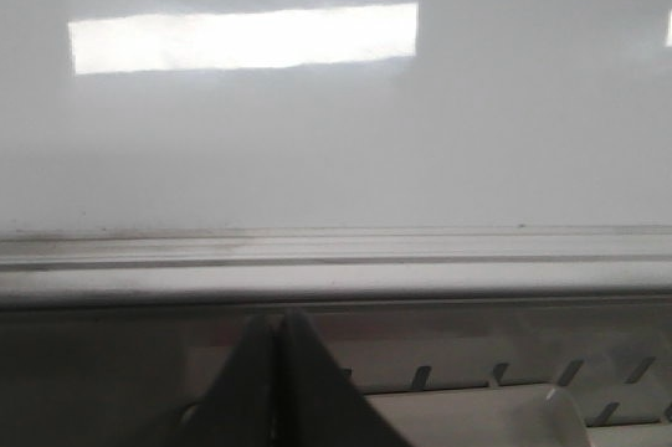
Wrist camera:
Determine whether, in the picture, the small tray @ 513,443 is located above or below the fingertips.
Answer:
below
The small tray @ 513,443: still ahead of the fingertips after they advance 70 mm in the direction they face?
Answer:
yes
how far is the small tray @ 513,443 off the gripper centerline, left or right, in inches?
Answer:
right 4.9
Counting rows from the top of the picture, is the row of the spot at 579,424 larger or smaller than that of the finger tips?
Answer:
larger
